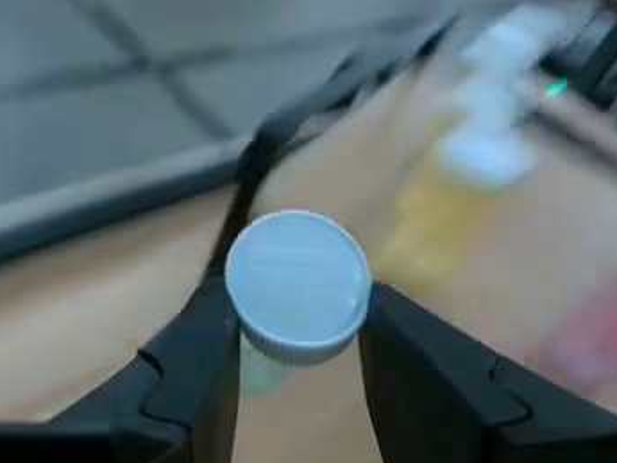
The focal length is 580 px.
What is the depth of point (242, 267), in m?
0.099
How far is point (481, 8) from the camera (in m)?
3.771
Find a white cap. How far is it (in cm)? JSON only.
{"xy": [297, 286], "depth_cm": 9.7}
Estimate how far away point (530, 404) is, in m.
0.062
